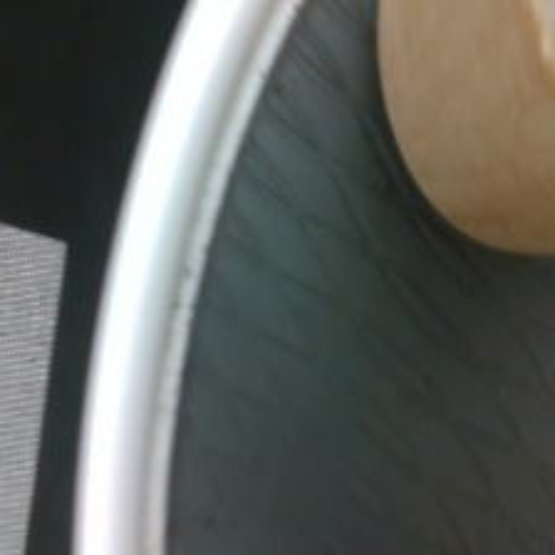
**What is the depth value of the spot at (102,427), in mm?**
around 121 mm

**How far away from the viewer does the spot at (174,263) sit, in mm?**
around 123 mm

**how far away is the spot at (372,305) from the camera in this shot
[mm]**
around 132 mm

**The spot at (524,469) — depth, in mm?**
around 134 mm

